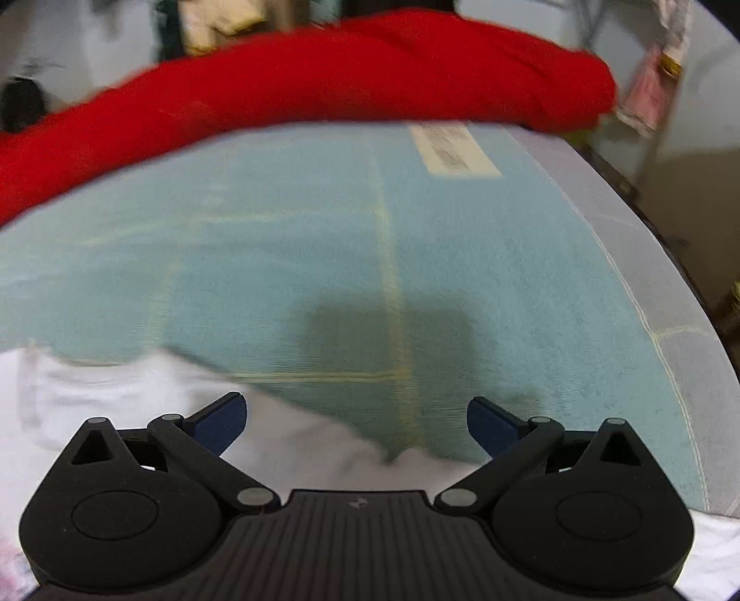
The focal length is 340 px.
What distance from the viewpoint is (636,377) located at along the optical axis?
16.8 centimetres

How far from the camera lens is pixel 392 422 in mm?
164

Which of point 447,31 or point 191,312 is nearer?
point 191,312

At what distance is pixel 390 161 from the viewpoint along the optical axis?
329mm

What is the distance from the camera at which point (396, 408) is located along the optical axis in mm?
168

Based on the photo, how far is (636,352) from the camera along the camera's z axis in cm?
17.9

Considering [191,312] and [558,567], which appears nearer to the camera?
[558,567]

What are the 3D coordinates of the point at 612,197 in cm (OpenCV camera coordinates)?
(30.6, -14.7, 31.6)

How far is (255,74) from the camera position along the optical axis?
34.3 centimetres

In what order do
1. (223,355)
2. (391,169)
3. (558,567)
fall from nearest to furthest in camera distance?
(558,567) < (223,355) < (391,169)

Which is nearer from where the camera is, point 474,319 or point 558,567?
point 558,567

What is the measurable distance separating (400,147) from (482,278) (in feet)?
0.695

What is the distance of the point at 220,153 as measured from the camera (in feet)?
1.198

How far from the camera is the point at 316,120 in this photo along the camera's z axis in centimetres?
39.1

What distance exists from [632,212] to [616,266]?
6.04 inches

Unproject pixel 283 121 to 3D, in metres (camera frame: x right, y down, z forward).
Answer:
(-0.099, -0.254, 0.387)

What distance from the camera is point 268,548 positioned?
45mm

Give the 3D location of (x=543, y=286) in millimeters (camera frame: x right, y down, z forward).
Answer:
(129, -22, 218)

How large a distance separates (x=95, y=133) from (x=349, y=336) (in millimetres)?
500

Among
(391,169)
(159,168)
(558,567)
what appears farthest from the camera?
(159,168)

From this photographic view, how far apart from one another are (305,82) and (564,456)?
17.52 inches

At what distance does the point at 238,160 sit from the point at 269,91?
104 millimetres

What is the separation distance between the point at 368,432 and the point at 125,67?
257.3 centimetres
